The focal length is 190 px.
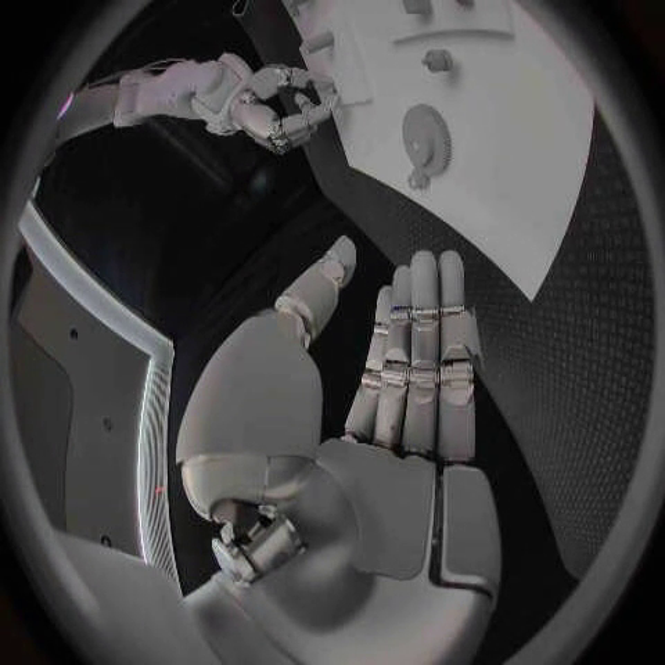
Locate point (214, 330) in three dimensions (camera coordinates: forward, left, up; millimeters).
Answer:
(1406, 1025, 15)

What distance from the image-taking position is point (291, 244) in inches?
55.06

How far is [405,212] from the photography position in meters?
0.286

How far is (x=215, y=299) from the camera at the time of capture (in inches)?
59.89

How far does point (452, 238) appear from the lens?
8.10 inches

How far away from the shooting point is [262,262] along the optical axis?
4.803ft

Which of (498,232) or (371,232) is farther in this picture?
(371,232)

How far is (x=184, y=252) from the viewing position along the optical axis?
107.1cm

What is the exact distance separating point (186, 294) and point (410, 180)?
5.782ft

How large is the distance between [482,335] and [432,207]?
0.552ft

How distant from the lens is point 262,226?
136.1cm

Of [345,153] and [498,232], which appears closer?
[498,232]

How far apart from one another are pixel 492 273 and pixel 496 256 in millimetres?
23

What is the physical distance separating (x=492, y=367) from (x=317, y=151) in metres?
0.671

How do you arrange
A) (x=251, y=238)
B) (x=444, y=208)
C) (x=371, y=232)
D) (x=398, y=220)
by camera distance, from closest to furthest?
(x=444, y=208) < (x=398, y=220) < (x=371, y=232) < (x=251, y=238)

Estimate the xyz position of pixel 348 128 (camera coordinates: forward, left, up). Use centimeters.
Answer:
(26.8, -2.4, 30.0)

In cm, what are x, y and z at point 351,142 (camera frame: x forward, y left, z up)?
(29.5, -3.0, 29.6)

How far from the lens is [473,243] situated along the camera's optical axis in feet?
0.559

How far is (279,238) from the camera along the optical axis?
58.66 inches

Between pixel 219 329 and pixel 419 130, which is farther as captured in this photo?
pixel 219 329

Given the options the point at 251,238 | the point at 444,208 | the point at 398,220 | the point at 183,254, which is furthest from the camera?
the point at 251,238

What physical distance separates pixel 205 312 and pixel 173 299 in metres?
0.320

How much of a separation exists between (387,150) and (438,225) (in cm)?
11.3
